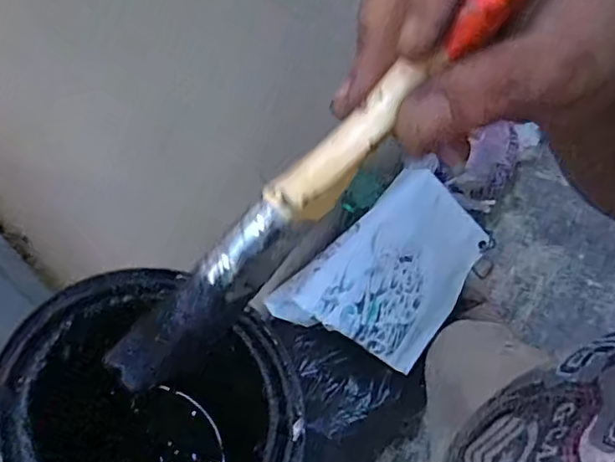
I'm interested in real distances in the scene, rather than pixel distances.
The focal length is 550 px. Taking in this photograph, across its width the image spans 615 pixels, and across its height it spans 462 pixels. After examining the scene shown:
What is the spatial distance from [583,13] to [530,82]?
0.108 feet

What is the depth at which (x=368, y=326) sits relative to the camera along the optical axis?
96.8 centimetres

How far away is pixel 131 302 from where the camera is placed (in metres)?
0.217

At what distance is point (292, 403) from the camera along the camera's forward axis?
219mm

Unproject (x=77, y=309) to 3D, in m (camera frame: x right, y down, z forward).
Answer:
(-0.085, 0.029, 0.207)

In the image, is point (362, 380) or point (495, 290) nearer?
point (362, 380)

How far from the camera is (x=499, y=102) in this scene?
0.516 feet

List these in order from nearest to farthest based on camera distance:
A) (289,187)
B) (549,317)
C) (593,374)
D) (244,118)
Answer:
1. (289,187)
2. (593,374)
3. (244,118)
4. (549,317)

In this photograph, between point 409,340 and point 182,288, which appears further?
point 409,340

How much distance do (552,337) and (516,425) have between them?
100.5 cm

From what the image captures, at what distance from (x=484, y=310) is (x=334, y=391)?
1.456 feet

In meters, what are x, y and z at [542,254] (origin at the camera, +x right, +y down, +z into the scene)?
(0.547, 0.053, 1.283)

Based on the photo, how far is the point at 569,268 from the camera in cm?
127.1

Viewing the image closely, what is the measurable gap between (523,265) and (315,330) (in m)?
0.576

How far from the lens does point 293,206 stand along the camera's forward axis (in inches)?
6.34

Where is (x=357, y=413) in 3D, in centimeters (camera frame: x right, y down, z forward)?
(8.9, 32.1, 98.4)

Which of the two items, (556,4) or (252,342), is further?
(252,342)

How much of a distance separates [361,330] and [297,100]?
550 millimetres

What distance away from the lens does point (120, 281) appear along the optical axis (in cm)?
22.2

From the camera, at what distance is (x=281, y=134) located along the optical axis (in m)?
0.537

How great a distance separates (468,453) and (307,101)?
32.2 cm

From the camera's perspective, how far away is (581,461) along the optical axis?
10.11 inches

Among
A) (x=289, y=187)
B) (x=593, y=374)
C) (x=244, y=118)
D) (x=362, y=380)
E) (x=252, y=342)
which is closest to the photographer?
(x=289, y=187)
